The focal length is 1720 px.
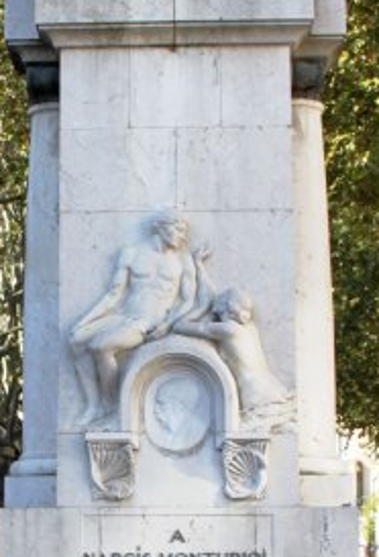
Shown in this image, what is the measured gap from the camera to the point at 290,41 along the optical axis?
469 inches

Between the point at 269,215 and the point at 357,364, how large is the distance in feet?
132

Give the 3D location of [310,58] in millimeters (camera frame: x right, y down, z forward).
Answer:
(882, -1601, 12460)

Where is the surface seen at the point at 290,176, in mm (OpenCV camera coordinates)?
(691, -699, 11757)

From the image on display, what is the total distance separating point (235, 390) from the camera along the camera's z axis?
1130cm

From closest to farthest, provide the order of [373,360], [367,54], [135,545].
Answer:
[135,545] → [367,54] → [373,360]

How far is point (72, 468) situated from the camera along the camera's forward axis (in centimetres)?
1139

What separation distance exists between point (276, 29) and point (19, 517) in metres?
3.75

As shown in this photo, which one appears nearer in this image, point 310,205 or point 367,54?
point 310,205

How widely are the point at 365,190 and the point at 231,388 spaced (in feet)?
50.3

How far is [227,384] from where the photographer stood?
11279 millimetres

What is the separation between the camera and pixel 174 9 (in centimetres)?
1183

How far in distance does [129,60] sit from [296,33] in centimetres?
118

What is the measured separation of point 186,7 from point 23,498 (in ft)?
11.8

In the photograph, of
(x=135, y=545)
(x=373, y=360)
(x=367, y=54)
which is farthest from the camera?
(x=373, y=360)

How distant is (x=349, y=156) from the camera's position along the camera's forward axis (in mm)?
26270

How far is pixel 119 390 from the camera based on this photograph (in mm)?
11340

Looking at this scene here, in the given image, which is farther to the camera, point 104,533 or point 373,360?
point 373,360

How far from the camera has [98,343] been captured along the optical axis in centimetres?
1130

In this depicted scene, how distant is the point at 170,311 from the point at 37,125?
6.63 feet

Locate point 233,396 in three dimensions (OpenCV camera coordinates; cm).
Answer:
(29, 78, 1128)

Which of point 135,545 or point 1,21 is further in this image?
point 1,21

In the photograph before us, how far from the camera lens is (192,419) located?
11422 millimetres
